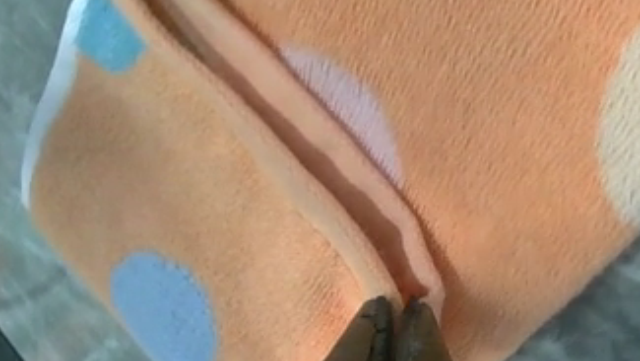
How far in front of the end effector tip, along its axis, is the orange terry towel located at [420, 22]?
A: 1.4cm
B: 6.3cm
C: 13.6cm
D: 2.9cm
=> D
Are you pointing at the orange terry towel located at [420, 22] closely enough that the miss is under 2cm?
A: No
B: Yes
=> A
